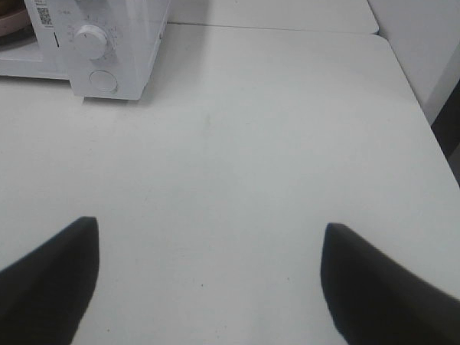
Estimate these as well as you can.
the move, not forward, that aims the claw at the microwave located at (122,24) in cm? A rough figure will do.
10 centimeters to the left, then 5 centimeters up.
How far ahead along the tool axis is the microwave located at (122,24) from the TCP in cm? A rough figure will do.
Around 36 centimeters.
